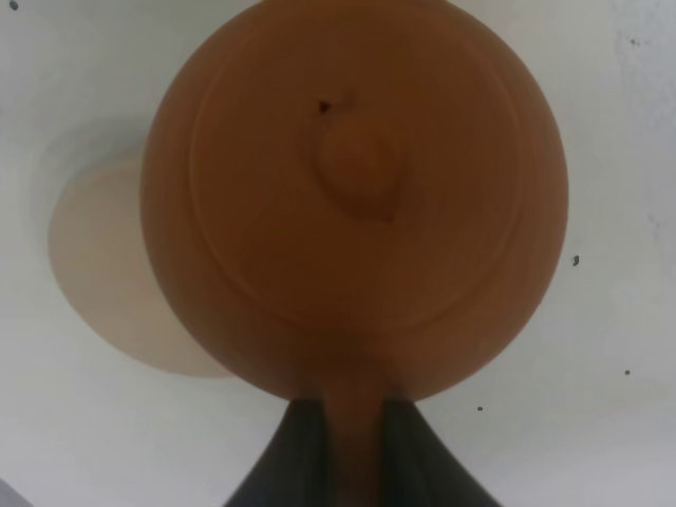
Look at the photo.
By my estimate, the spot at [24, 70] is 205 millimetres from the camera.
The range from the camera to the spot at [44, 285] is 253 millimetres.
The spot at [498, 456] sits deeper in the scene than the spot at [17, 74], by 82 millimetres.
The distance from the spot at [540, 434] to the spot at [24, 70] is 242 millimetres.
The distance separating the spot at [498, 456] and the spot at [77, 168] is roughly 211 millimetres.
The scene depth at the spot at [131, 179] is 223 millimetres.
Seen from the camera, the spot at [540, 434] lies further off than the spot at [77, 168] by about 52 millimetres.
